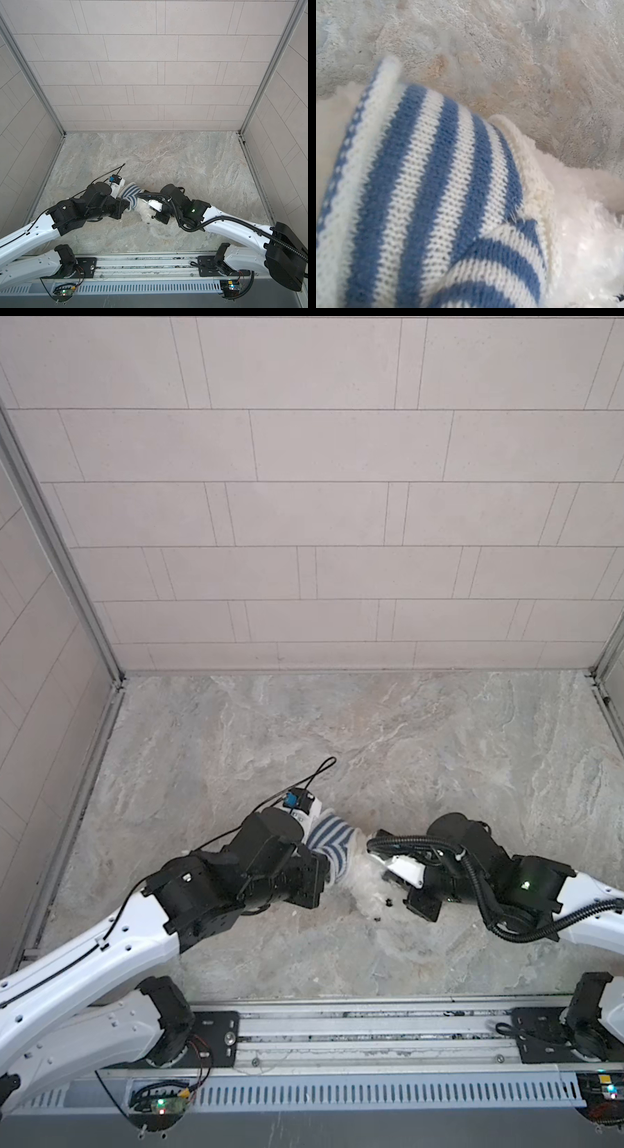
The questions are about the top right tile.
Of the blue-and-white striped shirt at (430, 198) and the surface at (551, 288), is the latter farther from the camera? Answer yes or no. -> Yes
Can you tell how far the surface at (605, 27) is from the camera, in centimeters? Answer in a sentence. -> The surface at (605, 27) sits 38.5 cm from the camera.
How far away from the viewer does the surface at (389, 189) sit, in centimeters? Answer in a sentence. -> The camera sees the surface at (389, 189) at a depth of 9.2 cm.
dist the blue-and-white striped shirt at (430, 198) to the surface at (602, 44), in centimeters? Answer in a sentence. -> The distance of the blue-and-white striped shirt at (430, 198) from the surface at (602, 44) is about 36.3 cm.
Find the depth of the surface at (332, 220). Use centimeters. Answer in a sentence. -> In this image, the depth of the surface at (332, 220) is roughly 8.5 cm.
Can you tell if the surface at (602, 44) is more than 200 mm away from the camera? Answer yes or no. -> Yes
